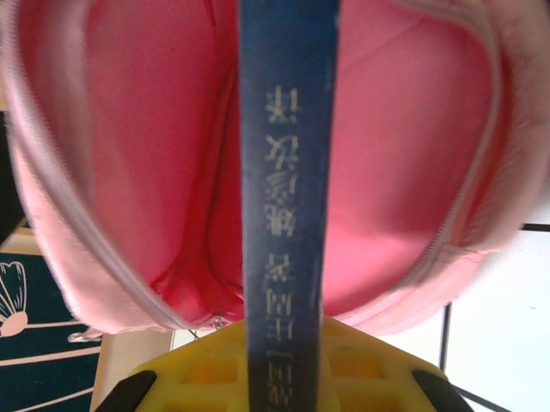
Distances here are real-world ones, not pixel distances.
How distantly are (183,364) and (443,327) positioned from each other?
0.650ft

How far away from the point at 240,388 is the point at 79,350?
26.57 inches

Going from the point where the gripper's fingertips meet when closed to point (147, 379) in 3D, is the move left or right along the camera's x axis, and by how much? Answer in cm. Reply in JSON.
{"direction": "left", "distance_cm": 2.5}

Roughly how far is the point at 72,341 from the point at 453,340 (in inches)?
24.52

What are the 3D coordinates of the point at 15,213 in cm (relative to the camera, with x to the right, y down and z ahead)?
(-11.8, 0.2, 15.3)

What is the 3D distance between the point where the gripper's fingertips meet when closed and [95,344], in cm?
64.7

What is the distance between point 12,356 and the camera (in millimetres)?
547

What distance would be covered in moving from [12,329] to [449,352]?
64.3 cm

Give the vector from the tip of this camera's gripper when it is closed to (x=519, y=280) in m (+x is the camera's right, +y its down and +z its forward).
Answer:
(0.131, 0.004, 0.089)

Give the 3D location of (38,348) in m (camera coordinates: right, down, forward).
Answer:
(-0.398, 0.235, 0.566)

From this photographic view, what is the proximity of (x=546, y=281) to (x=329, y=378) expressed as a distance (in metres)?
0.172

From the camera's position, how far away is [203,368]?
0.067m

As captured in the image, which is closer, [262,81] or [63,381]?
[262,81]

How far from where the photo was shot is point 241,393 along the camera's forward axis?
57mm

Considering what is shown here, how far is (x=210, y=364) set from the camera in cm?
6.9

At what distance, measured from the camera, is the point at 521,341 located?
177mm

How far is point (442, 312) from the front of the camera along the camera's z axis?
21.5 cm

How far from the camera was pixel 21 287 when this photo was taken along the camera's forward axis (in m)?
0.552

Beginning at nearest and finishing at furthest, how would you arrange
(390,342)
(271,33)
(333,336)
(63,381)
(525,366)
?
(271,33) → (333,336) → (525,366) → (390,342) → (63,381)

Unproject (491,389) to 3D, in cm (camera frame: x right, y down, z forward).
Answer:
(12.0, 9.9, 18.6)

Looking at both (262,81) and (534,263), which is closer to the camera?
(262,81)

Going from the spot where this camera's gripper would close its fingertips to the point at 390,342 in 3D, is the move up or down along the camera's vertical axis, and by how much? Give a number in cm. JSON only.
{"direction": "down", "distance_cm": 6.1}

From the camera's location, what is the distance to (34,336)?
1.846ft

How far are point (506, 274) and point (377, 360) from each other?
0.164 meters

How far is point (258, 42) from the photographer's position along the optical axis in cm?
4.0

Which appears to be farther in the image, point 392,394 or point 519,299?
point 519,299

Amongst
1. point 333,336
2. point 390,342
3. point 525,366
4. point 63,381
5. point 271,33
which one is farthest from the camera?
point 63,381
